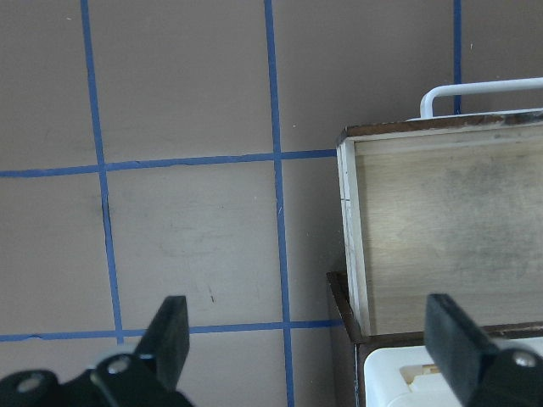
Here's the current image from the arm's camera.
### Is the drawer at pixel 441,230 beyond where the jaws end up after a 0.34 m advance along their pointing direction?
no

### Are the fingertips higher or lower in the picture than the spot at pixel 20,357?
higher

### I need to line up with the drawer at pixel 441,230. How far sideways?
0.154 m to the right

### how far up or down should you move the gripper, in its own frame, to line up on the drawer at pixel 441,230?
0.043 m down

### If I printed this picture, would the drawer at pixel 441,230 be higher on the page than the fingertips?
yes

